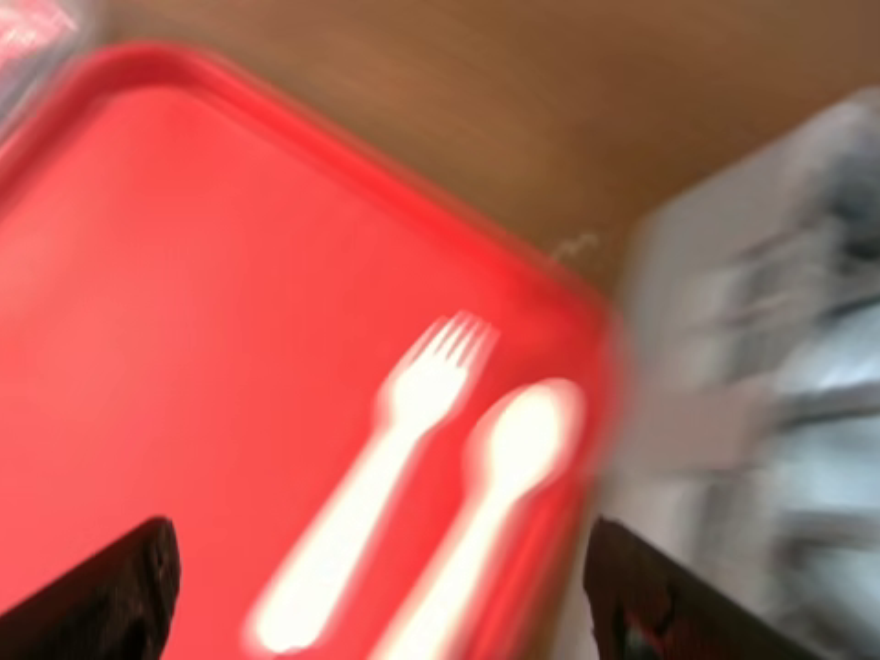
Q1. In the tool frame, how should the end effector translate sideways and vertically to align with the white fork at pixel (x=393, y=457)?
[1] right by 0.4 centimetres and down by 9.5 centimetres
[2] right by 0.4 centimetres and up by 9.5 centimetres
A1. 1

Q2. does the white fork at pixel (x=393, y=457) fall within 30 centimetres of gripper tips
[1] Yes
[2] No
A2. 1

